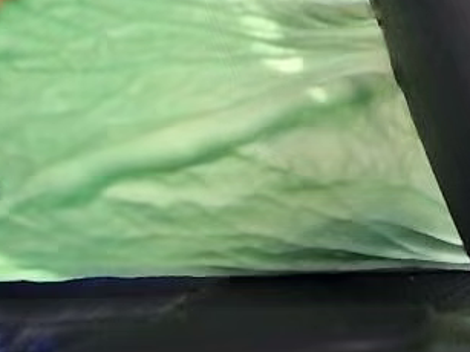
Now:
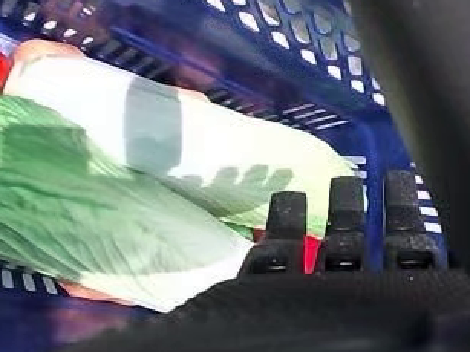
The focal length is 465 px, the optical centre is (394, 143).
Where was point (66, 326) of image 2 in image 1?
hidden
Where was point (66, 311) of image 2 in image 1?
hidden
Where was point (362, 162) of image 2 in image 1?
out of view
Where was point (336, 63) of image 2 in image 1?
out of view
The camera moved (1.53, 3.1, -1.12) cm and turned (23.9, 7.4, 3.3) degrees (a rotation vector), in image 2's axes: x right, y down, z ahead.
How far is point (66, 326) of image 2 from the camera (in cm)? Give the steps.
Same point in image 1: hidden, so can't triangulate
Estimated depth ≈ 25.5 cm
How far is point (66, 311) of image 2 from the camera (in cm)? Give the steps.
Same point in image 1: hidden, so can't triangulate
Estimated depth ≈ 27.0 cm
